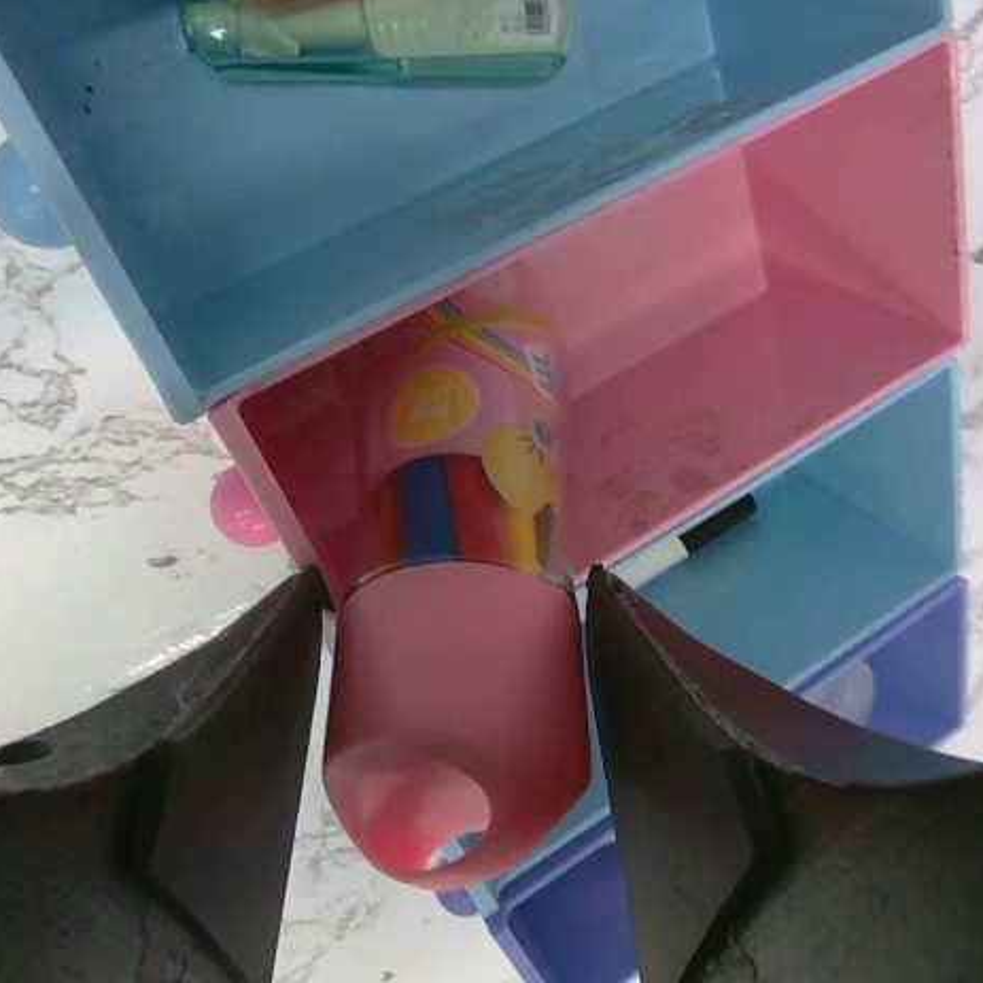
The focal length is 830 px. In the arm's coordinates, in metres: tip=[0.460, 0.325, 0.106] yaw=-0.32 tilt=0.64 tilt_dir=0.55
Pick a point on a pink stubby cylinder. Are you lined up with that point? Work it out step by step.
Pink stubby cylinder: at (466, 697)
Spot straight below the gripper: (450, 591)
Error right in the picture ~ -0.011 m
Error up in the picture ~ 0.002 m
Picture right, in the arm's axes = (cos(yaw), sin(yaw)) = (cos(-0.32), sin(-0.32)) = (0.949, -0.315)
Picture up, in the arm's axes = (-sin(yaw), cos(yaw)) = (0.315, 0.949)
Move = error right * picture right + error up * picture up = -0.011 * (0.949, -0.315) + 0.002 * (0.315, 0.949) = (-0.010, 0.005) m
Goal = tip + move = (0.460, 0.325) + (-0.010, 0.005) = (0.450, 0.330) m
Distance to move = sqrt((-0.010)**2 + 0.005**2) = 0.011 m
Lined up (within 0.02 m)? 0.011 < 0.02, so yes
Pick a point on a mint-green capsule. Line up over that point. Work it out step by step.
Mint-green capsule: at (402, 24)
Spot straight below the gripper: (450, 591)
Error right in the picture ~ 0.021 m, after correcting for the viewing angle (in raw pixels, the point is left of the landing spot)
Error up in the picture ~ 0.098 m
Picture right, in the arm's axes = (cos(yaw), sin(yaw)) = (cos(-0.32), sin(-0.32)) = (0.949, -0.315)
Picture up, in the arm's axes = (-sin(yaw), cos(yaw)) = (0.315, 0.949)
Move = error right * picture right + error up * picture up = 0.021 * (0.949, -0.315) + 0.098 * (0.315, 0.949) = (0.051, 0.086) m
Goal = tip + move = (0.460, 0.325) + (0.051, 0.086) = (0.511, 0.411) m
Distance to move = sqrt(0.051**2 + 0.086**2) = 0.100 m
Lined up before moving (within 0.02 m)? 0.100 >= 0.02, so no
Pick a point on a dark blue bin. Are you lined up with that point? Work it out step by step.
Dark blue bin: at (922, 674)
Spot straight below the gripper: (450, 591)
Error right in the picture ~ 0.191 m
Error up in the picture ~ -0.097 m
Picture right, in the arm's axes = (cos(yaw), sin(yaw)) = (cos(-0.32), sin(-0.32)) = (0.949, -0.315)
Picture up, in the arm's axes = (-sin(yaw), cos(yaw)) = (0.315, 0.949)
Move = error right * picture right + error up * picture up = 0.191 * (0.949, -0.315) + (-0.097) * (0.315, 0.949) = (0.151, -0.152) m
Goal = tip + move = (0.460, 0.325) + (0.151, -0.152) = (0.611, 0.173) m
Distance to move = sqrt(0.151**2 + (-0.152)**2) = 0.214 m
Lined up (within 0.02 m)? 0.214 >= 0.02, so no
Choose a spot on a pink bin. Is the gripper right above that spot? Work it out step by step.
Pink bin: at (786, 283)
Spot straight below the gripper: (450, 591)
Error right in the picture ~ 0.150 m
Error up in the picture ~ 0.033 m
Picture right, in the arm's axes = (cos(yaw), sin(yaw)) = (cos(-0.32), sin(-0.32)) = (0.949, -0.315)
Picture up, in the arm's axes = (-sin(yaw), cos(yaw)) = (0.315, 0.949)
Move = error right * picture right + error up * picture up = 0.150 * (0.949, -0.315) + 0.033 * (0.315, 0.949) = (0.153, -0.016) m
Goal = tip + move = (0.460, 0.325) + (0.153, -0.016) = (0.613, 0.309) m
Distance to move = sqrt(0.153**2 + (-0.016)**2) = 0.154 m
Lined up (within 0.02 m)? 0.154 >= 0.02, so no
